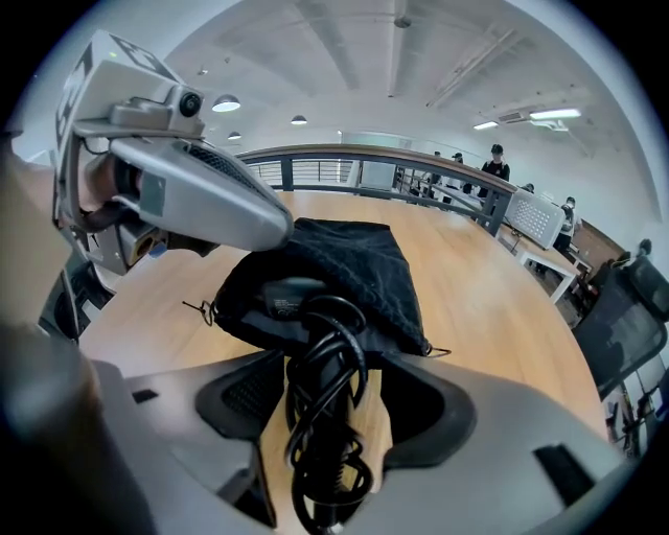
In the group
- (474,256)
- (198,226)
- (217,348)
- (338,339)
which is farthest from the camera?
(474,256)

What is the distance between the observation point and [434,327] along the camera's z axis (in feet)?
0.57

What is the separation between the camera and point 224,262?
0.859 ft

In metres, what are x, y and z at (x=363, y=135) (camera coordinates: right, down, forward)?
(0.986, -4.662, 4.269)

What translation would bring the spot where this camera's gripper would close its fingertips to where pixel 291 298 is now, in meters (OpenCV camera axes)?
(-0.023, -0.035, 0.001)

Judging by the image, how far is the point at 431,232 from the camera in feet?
1.34

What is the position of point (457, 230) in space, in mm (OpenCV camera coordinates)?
(421, -147, 449)

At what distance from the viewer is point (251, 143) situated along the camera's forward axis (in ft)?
15.15

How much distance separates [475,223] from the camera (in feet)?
1.86

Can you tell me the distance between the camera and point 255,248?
0.08 meters

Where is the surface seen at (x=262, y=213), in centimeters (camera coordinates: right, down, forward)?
(-3.5, -2.9, 7.1)

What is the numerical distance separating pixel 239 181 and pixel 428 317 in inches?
9.32

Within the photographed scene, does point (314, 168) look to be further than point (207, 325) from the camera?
Yes

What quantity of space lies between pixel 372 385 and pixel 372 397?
12 mm

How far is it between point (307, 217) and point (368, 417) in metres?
0.46

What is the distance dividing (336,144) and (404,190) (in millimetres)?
3740

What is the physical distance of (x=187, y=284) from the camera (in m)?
0.21

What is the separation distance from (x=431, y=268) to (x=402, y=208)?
16.41 inches

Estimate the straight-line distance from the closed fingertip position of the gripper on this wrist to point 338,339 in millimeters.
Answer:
19

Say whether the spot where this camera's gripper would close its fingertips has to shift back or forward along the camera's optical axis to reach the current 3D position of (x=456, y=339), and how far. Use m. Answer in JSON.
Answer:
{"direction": "forward", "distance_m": 0.051}

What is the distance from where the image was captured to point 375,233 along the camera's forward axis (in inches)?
13.60

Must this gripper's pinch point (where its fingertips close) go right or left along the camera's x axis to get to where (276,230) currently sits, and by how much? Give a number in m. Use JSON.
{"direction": "left", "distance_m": 0.022}

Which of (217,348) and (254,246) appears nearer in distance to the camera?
(254,246)

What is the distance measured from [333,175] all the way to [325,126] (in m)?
1.72

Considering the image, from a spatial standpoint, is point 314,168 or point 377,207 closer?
point 377,207

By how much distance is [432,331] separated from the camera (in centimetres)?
16.9

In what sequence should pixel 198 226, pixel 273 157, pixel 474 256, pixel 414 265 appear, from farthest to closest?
pixel 273 157, pixel 474 256, pixel 414 265, pixel 198 226
